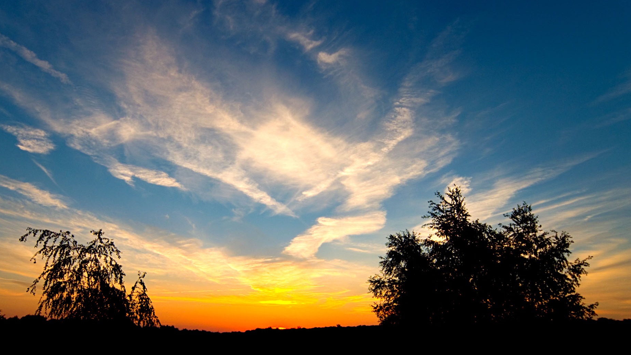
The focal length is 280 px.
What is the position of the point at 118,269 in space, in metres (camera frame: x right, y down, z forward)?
(-12.76, 5.95, 18.20)

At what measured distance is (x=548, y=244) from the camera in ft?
99.4

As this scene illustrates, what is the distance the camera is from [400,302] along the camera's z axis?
3411cm

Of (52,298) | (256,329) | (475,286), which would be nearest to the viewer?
(256,329)

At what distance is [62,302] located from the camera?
16016 mm

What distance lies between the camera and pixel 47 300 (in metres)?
15.8

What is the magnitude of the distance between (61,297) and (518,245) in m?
38.7

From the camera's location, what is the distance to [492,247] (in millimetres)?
30089

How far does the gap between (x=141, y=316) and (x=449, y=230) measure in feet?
95.7

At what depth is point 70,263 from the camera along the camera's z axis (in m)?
17.0

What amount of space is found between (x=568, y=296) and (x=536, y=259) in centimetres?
471

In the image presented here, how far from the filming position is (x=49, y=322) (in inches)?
385

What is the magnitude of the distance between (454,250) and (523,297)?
24.4 ft

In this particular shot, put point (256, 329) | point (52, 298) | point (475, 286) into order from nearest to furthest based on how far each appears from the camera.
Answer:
point (256, 329)
point (52, 298)
point (475, 286)

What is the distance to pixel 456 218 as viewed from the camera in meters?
31.6

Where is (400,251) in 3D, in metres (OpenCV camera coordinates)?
(10.78, 9.33, 36.25)

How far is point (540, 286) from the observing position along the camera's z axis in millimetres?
28854

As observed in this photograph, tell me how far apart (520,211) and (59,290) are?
4084cm

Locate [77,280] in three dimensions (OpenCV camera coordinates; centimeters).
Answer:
(-1425, 617, 1684)

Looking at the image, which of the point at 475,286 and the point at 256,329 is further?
the point at 475,286

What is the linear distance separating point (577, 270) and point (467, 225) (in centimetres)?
1196

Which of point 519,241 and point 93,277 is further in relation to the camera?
point 519,241

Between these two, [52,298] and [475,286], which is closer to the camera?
[52,298]
